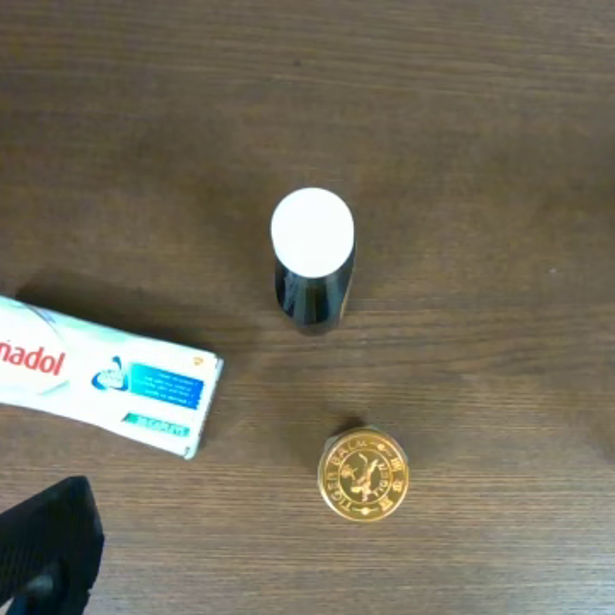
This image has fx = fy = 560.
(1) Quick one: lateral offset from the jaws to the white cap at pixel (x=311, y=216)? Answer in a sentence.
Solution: To line the gripper up with the white cap at pixel (x=311, y=216), it needs to move 2.1 centimeters to the left.
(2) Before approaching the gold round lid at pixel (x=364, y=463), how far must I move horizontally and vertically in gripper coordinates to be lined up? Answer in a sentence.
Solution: In gripper coordinates, pointing the fingers straight at the gold round lid at pixel (x=364, y=463) calls for a shift of 0.3 centimeters to the left and 9.6 centimeters down.
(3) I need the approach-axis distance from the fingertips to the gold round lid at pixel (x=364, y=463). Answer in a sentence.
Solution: Ignoring sideways offset, the gold round lid at pixel (x=364, y=463) is ahead of the fingertips along the tool axis by 11.8 centimeters.
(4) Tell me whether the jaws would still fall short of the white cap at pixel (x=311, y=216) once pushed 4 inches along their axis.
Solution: Yes
